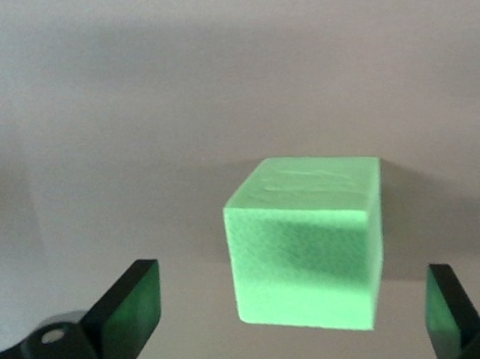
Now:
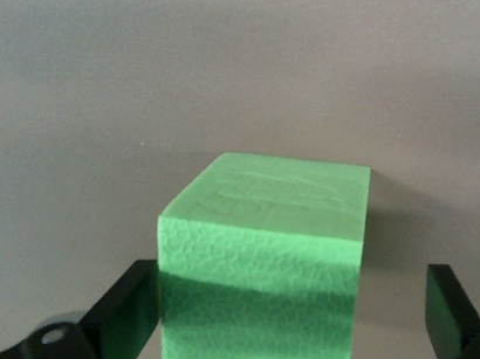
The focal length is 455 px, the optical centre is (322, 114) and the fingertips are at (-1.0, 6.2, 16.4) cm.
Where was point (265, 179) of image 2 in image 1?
[297, 175]
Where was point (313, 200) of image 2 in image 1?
[333, 186]
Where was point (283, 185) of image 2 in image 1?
[311, 177]
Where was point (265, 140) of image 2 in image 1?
[296, 144]
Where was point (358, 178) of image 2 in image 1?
[369, 166]
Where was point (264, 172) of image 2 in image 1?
[296, 170]
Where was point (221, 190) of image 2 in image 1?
[266, 185]
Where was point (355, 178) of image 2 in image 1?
[366, 166]
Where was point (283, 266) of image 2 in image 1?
[314, 234]
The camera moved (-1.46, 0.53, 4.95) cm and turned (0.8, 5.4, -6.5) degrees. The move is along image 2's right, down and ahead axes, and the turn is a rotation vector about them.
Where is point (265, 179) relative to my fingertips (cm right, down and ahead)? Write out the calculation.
In image 1: (297, 175)
Lens distortion: small
Corrected for the turn = (297, 175) rotated by (-0.8, -5.4, 6.5) degrees = (246, 176)
Disparity in x = 246 - 265 = -19 px
Pixels from centre = 246 - 322 = -76 px
Depth = (focal length · move right - pixels from centre · move ahead) / disparity = (455 · (-1.46) - (-76) · 4.95) / (-19) = (-664.3 - (-376.2)) / (-19) = -288.1 / (-19) = 15.2 cm
Right of the camera = (x - centre x) · depth / focal length = (265 - 322) · 15.2 / 455 = -1.9 cm
Down from the camera = (y - centre y) · depth / focal length = (179 - 114) · 15.2 / 455 = 2.2 cm
From the fingertips = (right, down, depth) - fingertips = (-1.9, 2.2, 15.2) - (-1.0, 6.2, 16.4) = (-0.9, -4.0, -1.2) cm
Between the fingers? no
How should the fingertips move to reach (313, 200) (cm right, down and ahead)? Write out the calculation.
In image 1: (333, 186)
Lens distortion: small
Corrected for the turn = (333, 186) rotated by (-0.8, -5.4, 6.5) degrees = (281, 191)
Disparity in x = 281 - 313 = -32 px
Pixels from centre = 281 - 322 = -41 px
Depth = (focal length · move right - pixels from centre · move ahead) / disparity = (455 · (-1.46) - (-41) · 4.95) / (-32) = (-664.3 - (-202.95)) / (-32) = -461.35 / (-32) = 14.4 cm
Right of the camera = (x - centre x) · depth / focal length = (313 - 322) · 14.4 / 455 = -0.3 cm
Down from the camera = (y - centre y) · depth / focal length = (200 - 114) · 14.4 / 455 = 2.7 cm
From the fingertips = (right, down, depth) - fingertips = (-0.3, 2.7, 14.4) - (-1.0, 6.2, 16.4) = (0.7, -3.5, -2.0) cm
Between the fingers? no
